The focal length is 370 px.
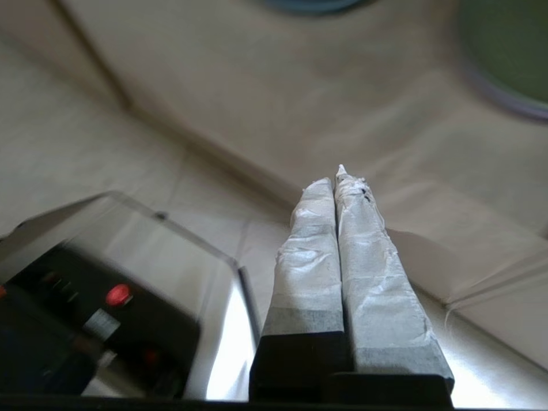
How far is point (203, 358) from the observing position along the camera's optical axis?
1.659 feet

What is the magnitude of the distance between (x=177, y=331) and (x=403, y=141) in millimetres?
386

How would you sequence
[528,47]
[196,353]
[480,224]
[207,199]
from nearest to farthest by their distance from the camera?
[528,47] → [480,224] → [196,353] → [207,199]

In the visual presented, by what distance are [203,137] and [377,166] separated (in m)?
0.455

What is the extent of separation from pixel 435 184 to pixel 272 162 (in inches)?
9.94

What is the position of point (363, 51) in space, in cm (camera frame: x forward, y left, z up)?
(37.4, -9.1, 15.8)

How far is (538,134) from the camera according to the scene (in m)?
0.315

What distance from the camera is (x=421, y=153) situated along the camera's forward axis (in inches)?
14.77

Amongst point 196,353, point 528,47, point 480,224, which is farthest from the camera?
point 196,353

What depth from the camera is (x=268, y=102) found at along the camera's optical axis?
0.459 meters

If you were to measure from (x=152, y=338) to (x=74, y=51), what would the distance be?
0.584 m

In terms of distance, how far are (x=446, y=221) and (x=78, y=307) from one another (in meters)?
0.516

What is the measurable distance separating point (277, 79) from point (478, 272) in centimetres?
38.0

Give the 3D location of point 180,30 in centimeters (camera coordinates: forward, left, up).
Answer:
(46.4, 11.3, 21.4)

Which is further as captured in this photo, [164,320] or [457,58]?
[164,320]

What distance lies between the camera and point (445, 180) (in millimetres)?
378

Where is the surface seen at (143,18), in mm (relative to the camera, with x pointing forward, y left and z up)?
(487, 165, 239)

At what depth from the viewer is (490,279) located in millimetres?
499

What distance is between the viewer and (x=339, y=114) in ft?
1.312

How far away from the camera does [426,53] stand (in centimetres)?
34.9

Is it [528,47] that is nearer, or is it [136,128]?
[528,47]

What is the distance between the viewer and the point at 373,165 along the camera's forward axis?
1.368 ft

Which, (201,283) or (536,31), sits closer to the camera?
(536,31)
